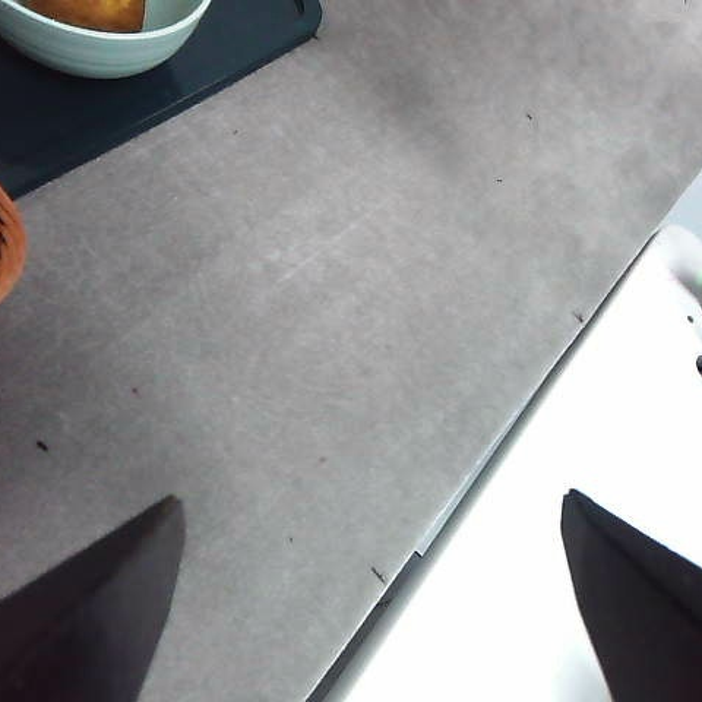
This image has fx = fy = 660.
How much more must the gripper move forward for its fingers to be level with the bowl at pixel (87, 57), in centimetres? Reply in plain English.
Along the gripper's pointing direction, the bowl at pixel (87, 57) lies ahead of the fingertips by 22.8cm.
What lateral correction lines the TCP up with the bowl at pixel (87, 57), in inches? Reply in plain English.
The lateral move that lines the hand up with the bowl at pixel (87, 57) is 5.2in left.
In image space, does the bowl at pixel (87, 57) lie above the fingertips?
Yes.
